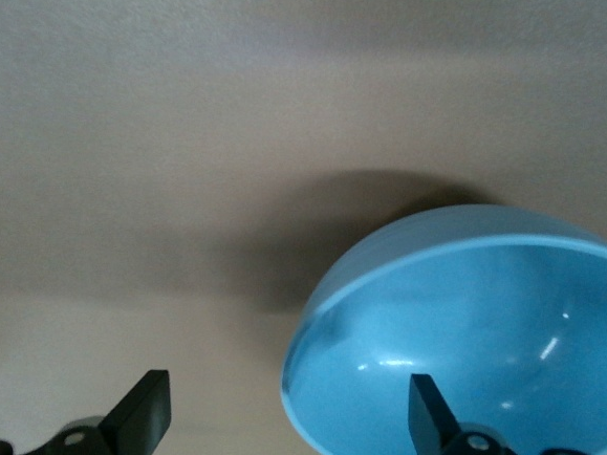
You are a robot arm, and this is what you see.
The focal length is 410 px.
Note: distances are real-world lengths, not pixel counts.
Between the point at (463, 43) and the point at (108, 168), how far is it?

About 14.2 cm.

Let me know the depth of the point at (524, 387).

The depth is 17.6 cm.

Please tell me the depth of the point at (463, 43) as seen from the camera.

I'd estimate 13.2 cm.

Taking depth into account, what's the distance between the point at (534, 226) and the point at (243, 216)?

Around 11.0 cm, point to point.

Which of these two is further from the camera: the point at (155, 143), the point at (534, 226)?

It's the point at (155, 143).

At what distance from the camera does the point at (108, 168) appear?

About 16.9 cm from the camera.

